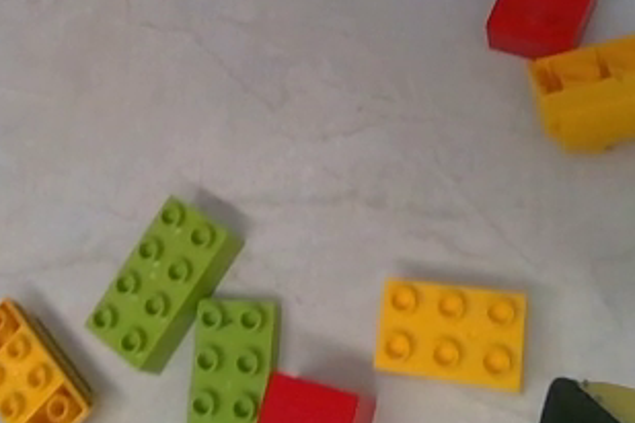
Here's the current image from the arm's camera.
For the orange-yellow brick at (440, 331) to end up at the red cube at (541, 13), does it shift right or left?
Answer: right
From the camera's view, to reach the lime green brick at (183, 253), which way must the yellow brick at (627, 89) travel horizontally?
Answer: left
Toward the yellow brick at (627, 89) in the image: is the orange-yellow brick at (440, 331) moved up or down?
Answer: up
Is the measured width of the orange-yellow brick at (440, 331) above 5 cm? (Y/N)
Answer: N
Does the lime green brick at (183, 253) come in wider than 7.4 cm? (Y/N)
Answer: N
To drag the yellow brick at (627, 89) across to the red cube at (541, 13), does it go up or down in the image?
Answer: up
Judging by the image, which way, down or up, should the lime green brick at (183, 253) go to reach the red cube at (541, 13)?
Answer: up
